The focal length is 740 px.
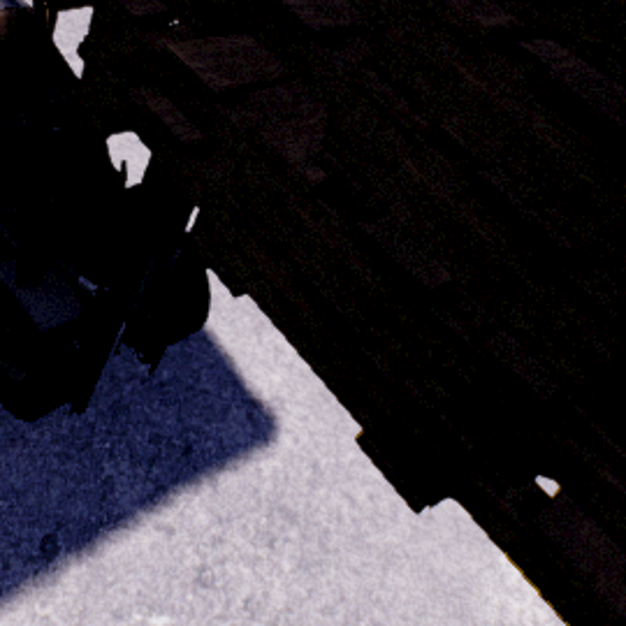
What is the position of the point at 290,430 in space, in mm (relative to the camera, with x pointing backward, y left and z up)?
(-4774, 178, -657)

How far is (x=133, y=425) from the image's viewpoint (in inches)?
169

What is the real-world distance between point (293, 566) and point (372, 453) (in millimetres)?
2839

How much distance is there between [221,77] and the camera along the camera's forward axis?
1529 millimetres

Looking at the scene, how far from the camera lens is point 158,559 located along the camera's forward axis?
3.96 metres

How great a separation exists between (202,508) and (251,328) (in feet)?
4.22

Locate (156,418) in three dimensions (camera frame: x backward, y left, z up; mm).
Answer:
(-4392, 925, -576)

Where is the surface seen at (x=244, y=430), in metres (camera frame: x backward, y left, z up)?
(-4.62, 0.44, -0.65)

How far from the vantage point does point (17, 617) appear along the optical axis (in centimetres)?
352

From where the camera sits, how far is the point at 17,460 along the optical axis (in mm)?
3886

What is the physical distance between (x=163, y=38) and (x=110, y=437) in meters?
3.00

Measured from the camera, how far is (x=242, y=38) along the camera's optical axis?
167 centimetres

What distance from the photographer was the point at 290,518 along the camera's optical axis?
175 inches

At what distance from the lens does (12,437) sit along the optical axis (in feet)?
12.9

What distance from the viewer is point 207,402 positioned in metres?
4.61
